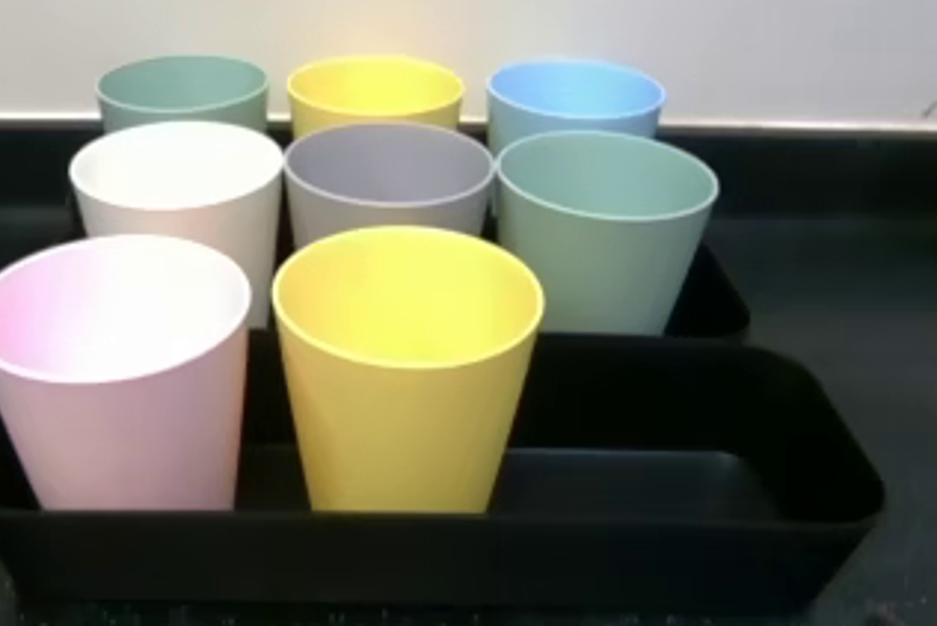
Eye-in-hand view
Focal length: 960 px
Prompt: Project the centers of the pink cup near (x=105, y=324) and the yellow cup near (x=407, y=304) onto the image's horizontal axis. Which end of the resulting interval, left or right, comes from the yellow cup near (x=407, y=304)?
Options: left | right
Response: right

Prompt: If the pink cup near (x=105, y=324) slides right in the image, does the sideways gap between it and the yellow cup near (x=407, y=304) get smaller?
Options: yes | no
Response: yes

